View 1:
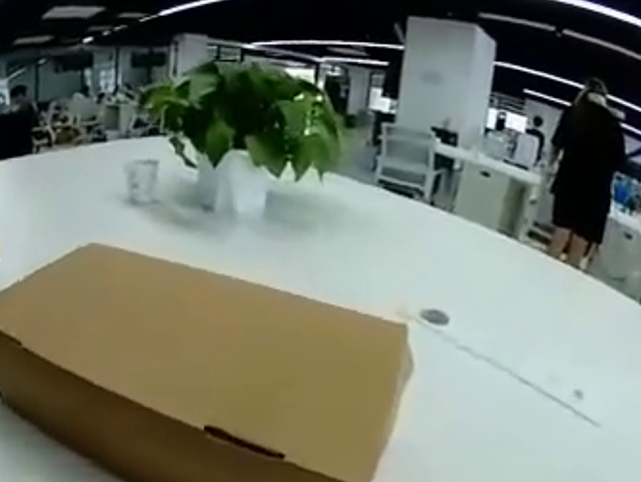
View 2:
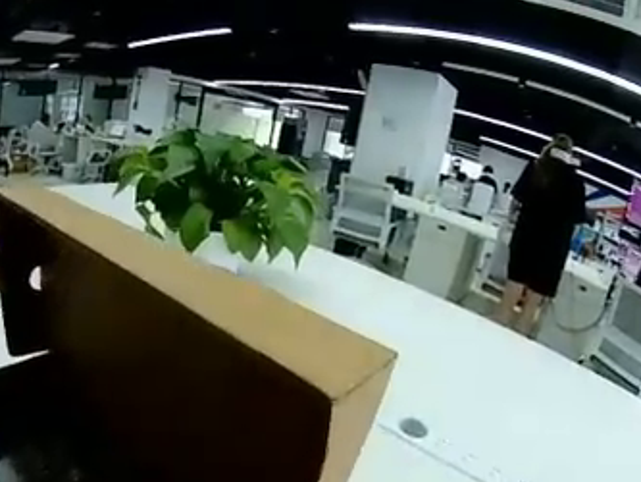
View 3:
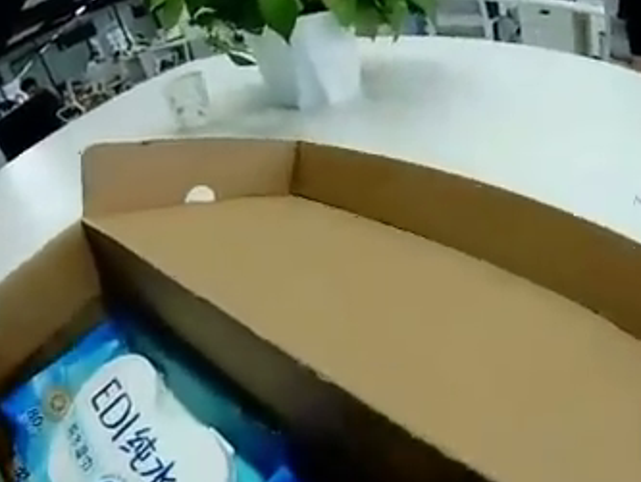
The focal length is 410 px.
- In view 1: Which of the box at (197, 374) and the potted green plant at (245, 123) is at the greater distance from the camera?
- For the box at (197, 374) versus the potted green plant at (245, 123), the deeper object is the potted green plant.
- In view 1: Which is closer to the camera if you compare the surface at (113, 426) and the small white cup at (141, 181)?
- For the surface at (113, 426) versus the small white cup at (141, 181), closer to the camera is the surface at (113, 426).
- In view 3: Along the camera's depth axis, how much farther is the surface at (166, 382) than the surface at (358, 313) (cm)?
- The extra depth of the surface at (166, 382) over the surface at (358, 313) is 4.1 cm.
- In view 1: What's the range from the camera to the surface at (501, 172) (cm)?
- The camera is separated from the surface at (501, 172) by 289.4 cm.
